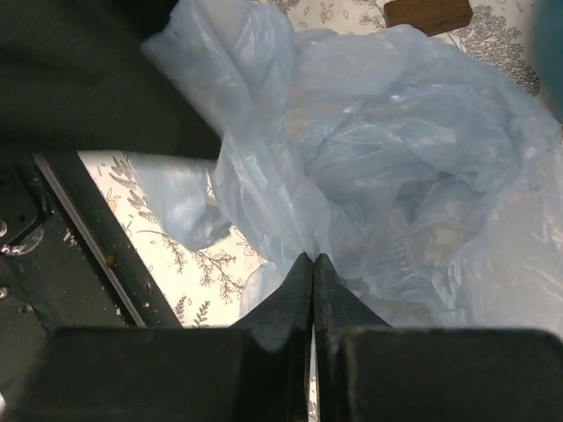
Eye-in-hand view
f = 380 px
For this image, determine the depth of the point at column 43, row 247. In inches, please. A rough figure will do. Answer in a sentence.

The camera is separated from the point at column 43, row 247 by 13 in.

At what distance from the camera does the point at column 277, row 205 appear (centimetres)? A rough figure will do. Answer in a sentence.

In this image, the depth of the point at column 277, row 205 is roughly 15 cm.

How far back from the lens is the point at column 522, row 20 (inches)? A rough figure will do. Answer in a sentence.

Seen from the camera, the point at column 522, row 20 lies at a depth of 11 in.

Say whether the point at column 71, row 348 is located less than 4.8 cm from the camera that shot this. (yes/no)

yes

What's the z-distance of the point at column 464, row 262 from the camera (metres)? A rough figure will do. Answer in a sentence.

The point at column 464, row 262 has a depth from the camera of 0.21 m.

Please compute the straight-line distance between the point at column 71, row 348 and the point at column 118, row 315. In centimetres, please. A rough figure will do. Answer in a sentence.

The distance of the point at column 71, row 348 from the point at column 118, row 315 is about 31 cm.

